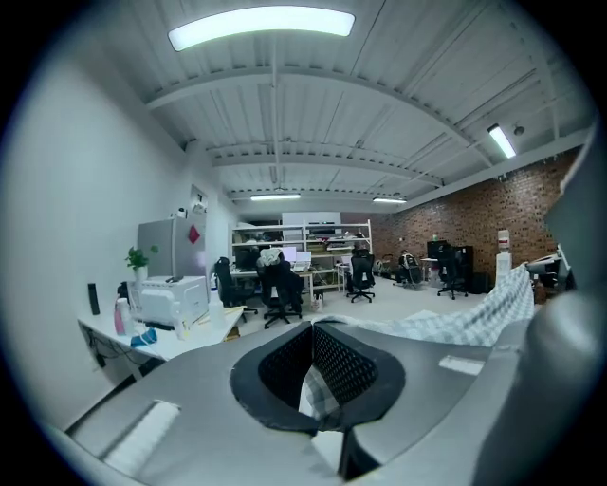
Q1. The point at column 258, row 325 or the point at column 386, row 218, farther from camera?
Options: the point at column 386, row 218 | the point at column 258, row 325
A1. the point at column 386, row 218

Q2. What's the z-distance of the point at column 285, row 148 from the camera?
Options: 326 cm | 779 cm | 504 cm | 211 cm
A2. 211 cm

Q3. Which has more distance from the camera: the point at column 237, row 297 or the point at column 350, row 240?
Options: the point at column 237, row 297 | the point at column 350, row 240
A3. the point at column 350, row 240

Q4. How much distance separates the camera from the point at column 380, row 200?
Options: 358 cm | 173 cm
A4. 358 cm

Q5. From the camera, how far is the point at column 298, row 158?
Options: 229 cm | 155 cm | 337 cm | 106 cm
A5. 229 cm

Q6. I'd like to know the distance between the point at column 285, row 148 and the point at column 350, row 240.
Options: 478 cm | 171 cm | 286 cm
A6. 286 cm

